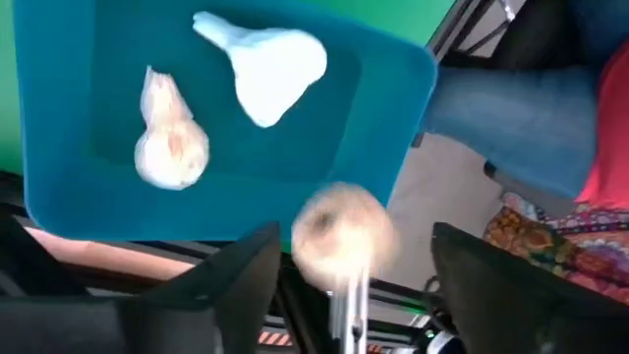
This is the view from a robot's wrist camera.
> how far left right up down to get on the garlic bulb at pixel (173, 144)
left by 93 millimeters; up by 13 millimeters
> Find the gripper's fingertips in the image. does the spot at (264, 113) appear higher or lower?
higher
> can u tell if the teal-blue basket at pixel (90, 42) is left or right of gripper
left
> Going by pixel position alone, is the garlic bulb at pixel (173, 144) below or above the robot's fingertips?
above
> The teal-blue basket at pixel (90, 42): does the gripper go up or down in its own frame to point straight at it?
up
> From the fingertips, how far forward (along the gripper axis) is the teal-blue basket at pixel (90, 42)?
roughly 92 millimeters
